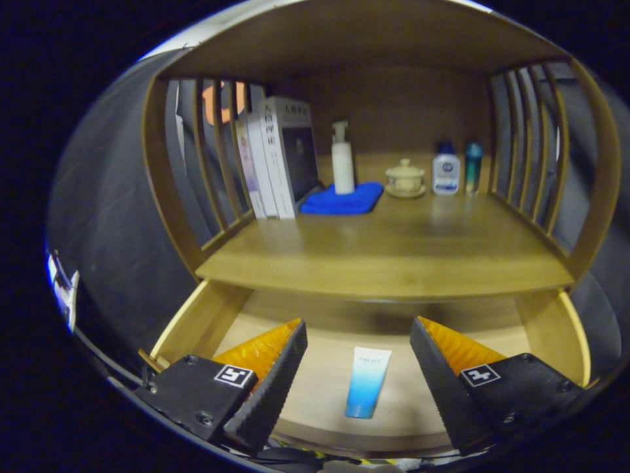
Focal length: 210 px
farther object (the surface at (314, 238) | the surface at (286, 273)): the surface at (314, 238)
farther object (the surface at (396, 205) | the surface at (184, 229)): the surface at (396, 205)
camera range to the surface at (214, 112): 10.9 inches
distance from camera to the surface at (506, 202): 10.9 inches
